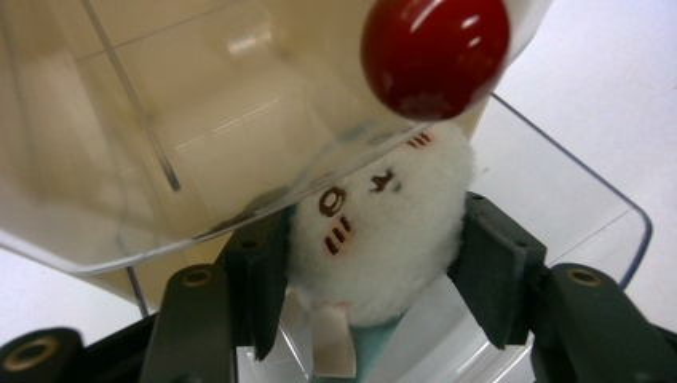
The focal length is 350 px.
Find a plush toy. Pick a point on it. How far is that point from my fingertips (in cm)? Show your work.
Where the fingertips would meet: at (369, 211), depth ≈ 11.2 cm
Plush toy: at (374, 238), depth ≈ 7.3 cm
Forward = object depth - fingertip depth = 7.3 - 11.2 = -3.9 cm
Right of the fingertips ≈ -0.3 cm
Down from the fingertips ≈ 0.3 cm
Distance = sqrt(forward^2 + right^2 + down^2) = sqrt((-3.9)^2 + (-0.3)^2 + 0.3^2) = 3.9 cm
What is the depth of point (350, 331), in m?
0.076
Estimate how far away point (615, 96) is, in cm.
22.6
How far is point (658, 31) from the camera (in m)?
0.260
